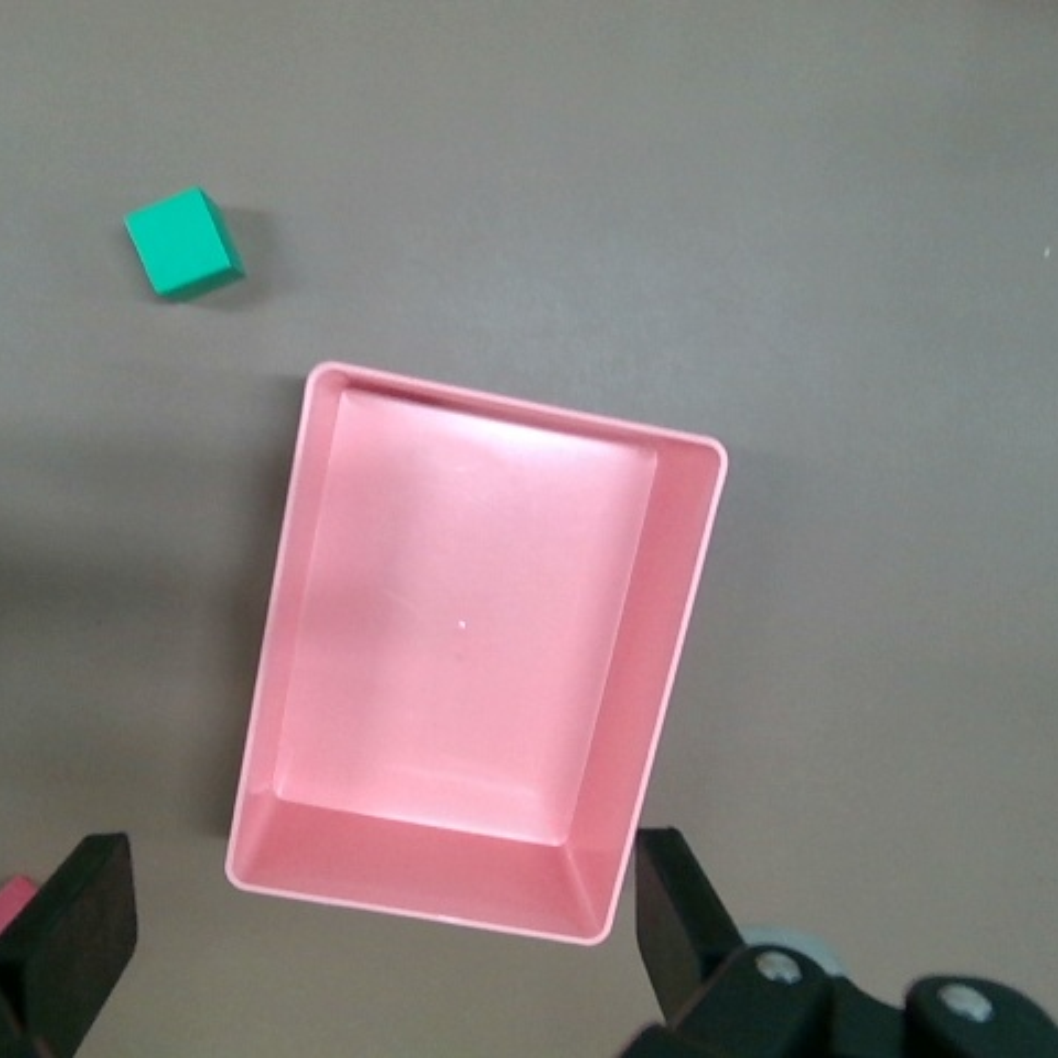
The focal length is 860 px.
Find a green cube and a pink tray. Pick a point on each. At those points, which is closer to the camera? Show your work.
Green cube: at (188, 254), depth ~ 51.2 cm
Pink tray: at (492, 556), depth ~ 59.5 cm
Compare the depths: 51.2 < 59.5
Answer: green cube
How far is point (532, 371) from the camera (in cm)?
57.8
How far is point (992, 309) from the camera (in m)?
0.58
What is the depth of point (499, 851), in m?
0.61
